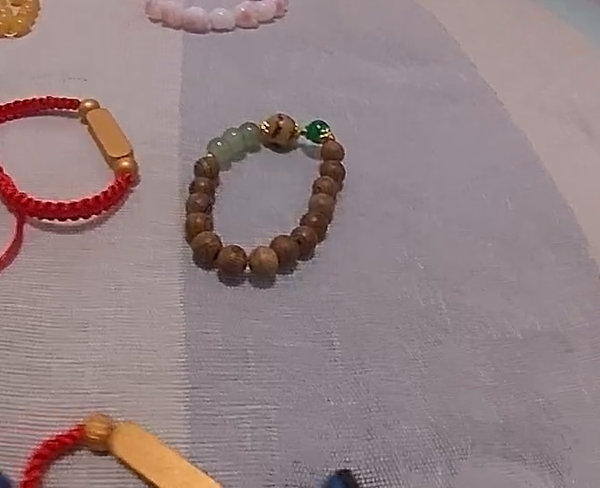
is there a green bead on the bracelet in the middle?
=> yes, there is
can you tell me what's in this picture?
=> a few bracelets, including a brown and green beaded one and red braided ones with gold bars, are laid out on a pale cloth.
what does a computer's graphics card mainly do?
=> renders images for the display
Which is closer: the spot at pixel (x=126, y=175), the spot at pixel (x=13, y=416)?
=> The spot at pixel (x=13, y=416).
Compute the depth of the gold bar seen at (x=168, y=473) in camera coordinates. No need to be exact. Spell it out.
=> Ten centimetres.
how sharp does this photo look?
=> a bit soft and grainy
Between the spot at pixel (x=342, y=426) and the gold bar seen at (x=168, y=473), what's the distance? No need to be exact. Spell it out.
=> Four centimetres.
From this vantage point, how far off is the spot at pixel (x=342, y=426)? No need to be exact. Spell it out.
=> Twelve centimetres.
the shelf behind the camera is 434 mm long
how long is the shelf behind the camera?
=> it's 434 mm long.
